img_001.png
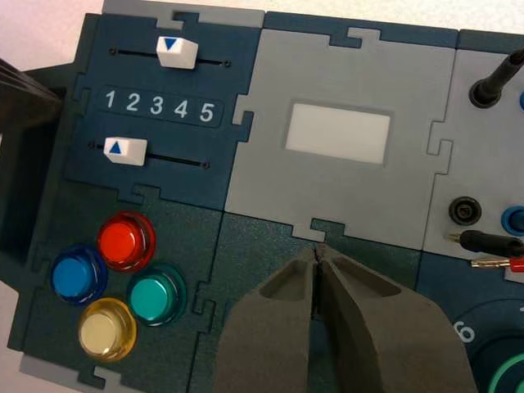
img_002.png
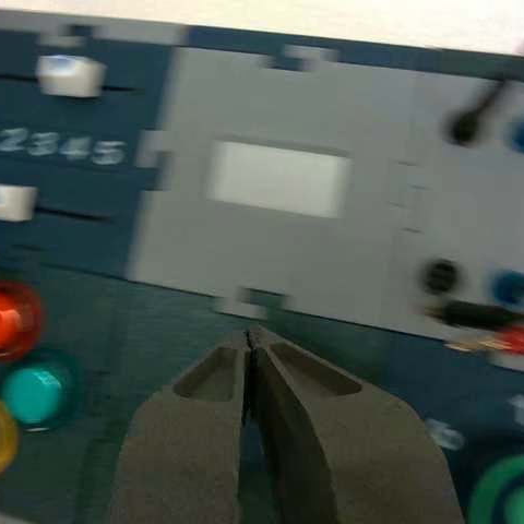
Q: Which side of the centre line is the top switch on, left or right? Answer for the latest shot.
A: Left.
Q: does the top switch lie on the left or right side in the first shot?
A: Left.
